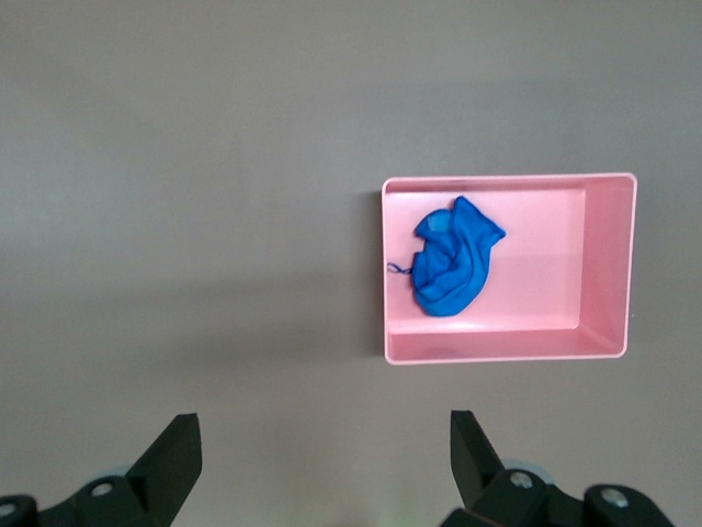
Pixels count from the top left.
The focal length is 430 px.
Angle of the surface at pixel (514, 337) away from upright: 9°
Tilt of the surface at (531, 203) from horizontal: 1°
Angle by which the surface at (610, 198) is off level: 85°
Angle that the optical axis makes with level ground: 82°
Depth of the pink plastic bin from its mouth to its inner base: 9 centimetres
